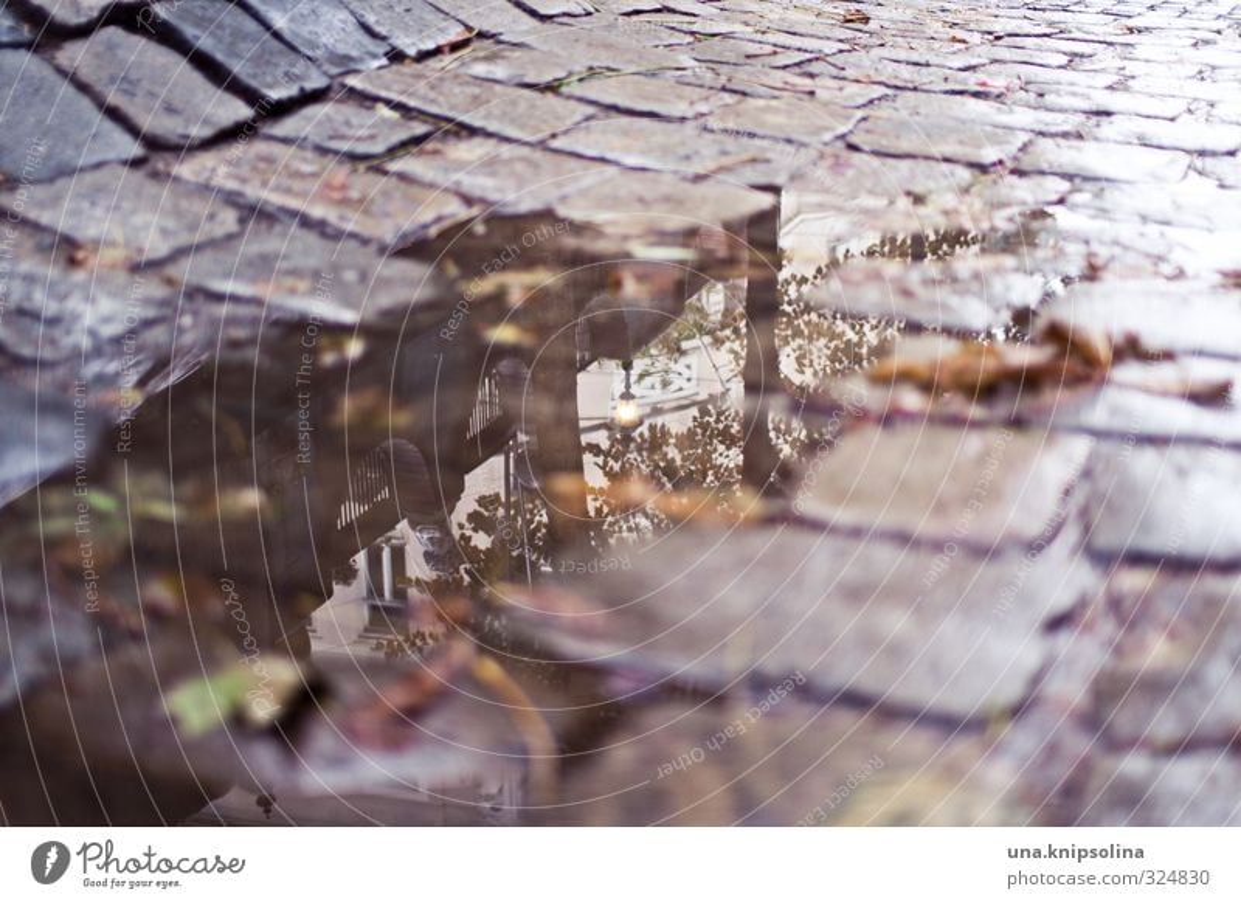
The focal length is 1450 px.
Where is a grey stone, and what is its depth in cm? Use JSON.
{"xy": [822, 619], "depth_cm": 50.5}
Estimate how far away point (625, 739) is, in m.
0.50
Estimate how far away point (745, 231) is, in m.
0.51
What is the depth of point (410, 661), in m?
0.50
